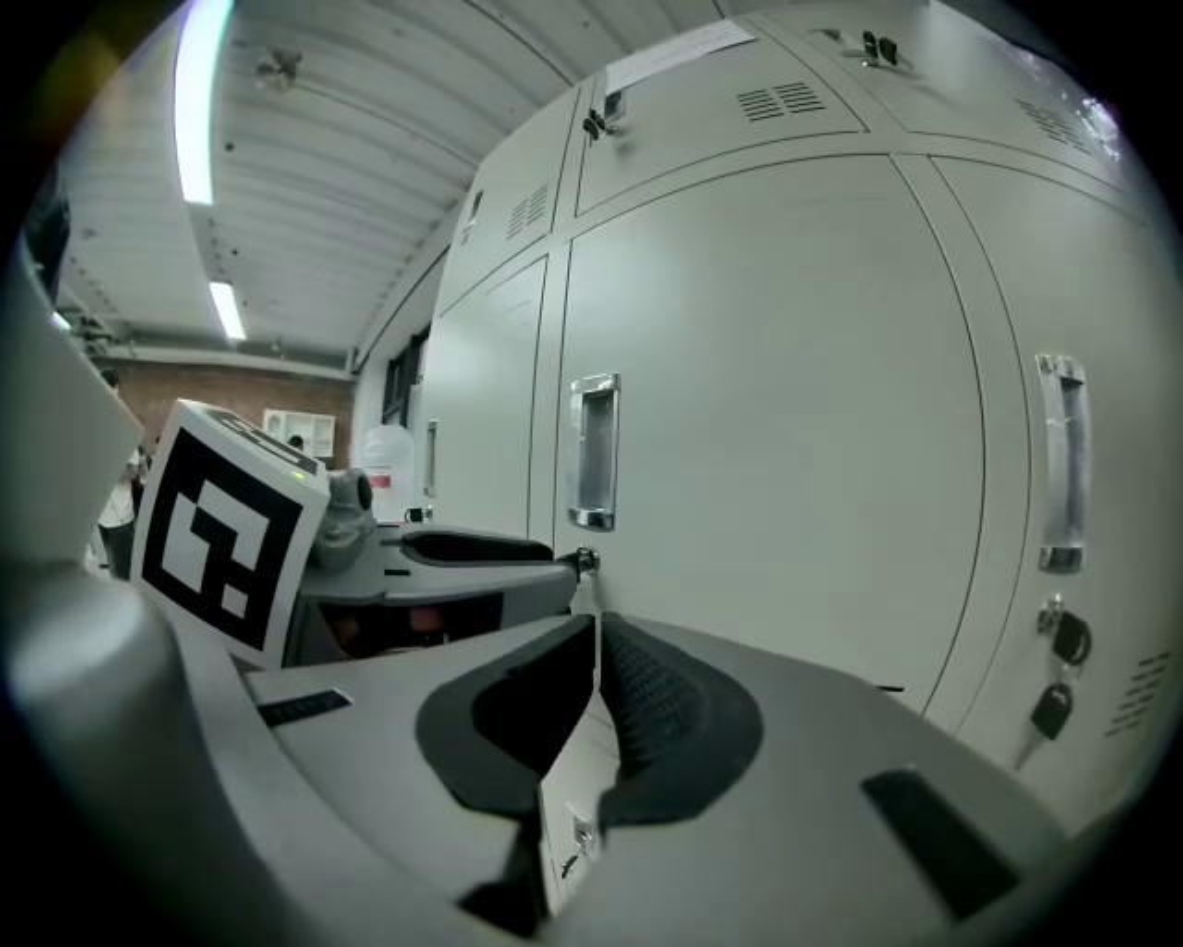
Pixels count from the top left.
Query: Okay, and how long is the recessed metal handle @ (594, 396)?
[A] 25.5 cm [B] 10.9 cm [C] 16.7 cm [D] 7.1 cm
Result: B
